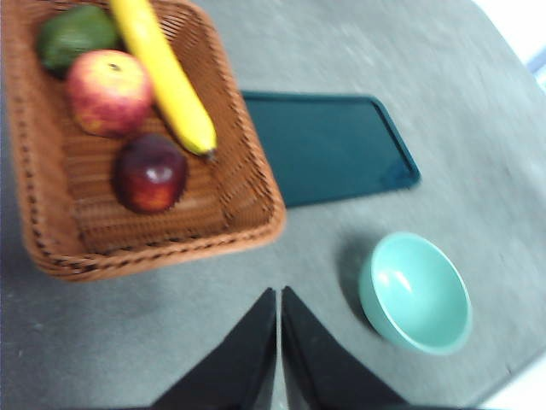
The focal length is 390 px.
Pushing the yellow banana from its left side in the image, would it travel toward the edge or the middle of the photo? Return JSON.
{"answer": "the middle"}

If the photo were a map with north at the top, would the green fruit at 84,29 be north of the yellow banana? Return JSON.
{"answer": "yes"}

Listing the green fruit at 84,29 and the yellow banana by position from left to right, someone accidentally reversed the order. Which ended up last, the yellow banana or the green fruit at 84,29? Return JSON.
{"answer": "the green fruit"}

